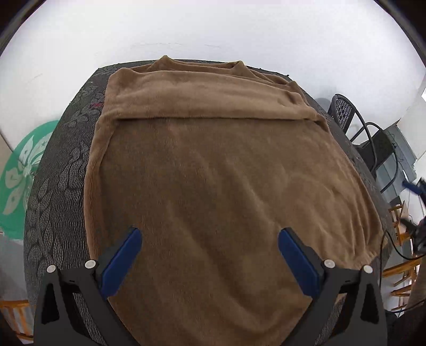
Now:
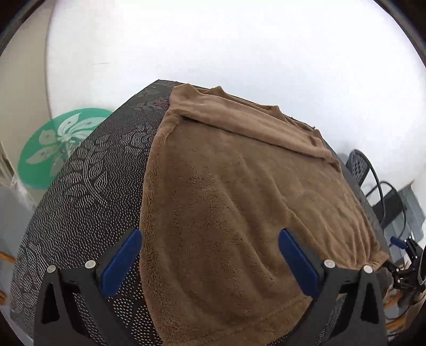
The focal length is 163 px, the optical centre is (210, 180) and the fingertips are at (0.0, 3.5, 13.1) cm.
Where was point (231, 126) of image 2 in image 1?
[182, 112]
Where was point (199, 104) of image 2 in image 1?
[138, 92]
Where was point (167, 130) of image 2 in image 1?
[99, 152]
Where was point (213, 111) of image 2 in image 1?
[155, 99]
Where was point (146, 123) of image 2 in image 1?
[80, 143]
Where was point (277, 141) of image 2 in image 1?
[246, 113]
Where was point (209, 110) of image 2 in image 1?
[150, 97]
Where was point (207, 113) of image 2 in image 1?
[147, 104]
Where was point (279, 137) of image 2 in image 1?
[249, 106]
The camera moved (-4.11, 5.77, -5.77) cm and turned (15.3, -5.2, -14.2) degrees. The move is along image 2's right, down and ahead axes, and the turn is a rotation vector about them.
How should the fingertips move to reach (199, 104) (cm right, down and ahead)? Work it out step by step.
In image 1: (138, 92)
Lens distortion: too large to triangulate
Depth by eye ≈ 30.8 cm
Right of the camera ≈ -2.3 cm
Down from the camera ≈ -15.6 cm
From the fingertips = (right, down, depth) - fingertips = (-2.3, -15.6, 30.8) - (0.0, 3.5, 13.1) = (-2.3, -19.1, 17.7) cm
Between the fingers? no
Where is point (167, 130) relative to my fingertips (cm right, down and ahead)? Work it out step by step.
In image 1: (99, 152)
Lens distortion: too large to triangulate
Depth by eye ≈ 23.0 cm
Right of the camera ≈ -6.3 cm
Down from the camera ≈ -7.5 cm
From the fingertips = (right, down, depth) - fingertips = (-6.3, -7.5, 23.0) - (0.0, 3.5, 13.1) = (-6.3, -11.0, 9.9) cm
Between the fingers? no
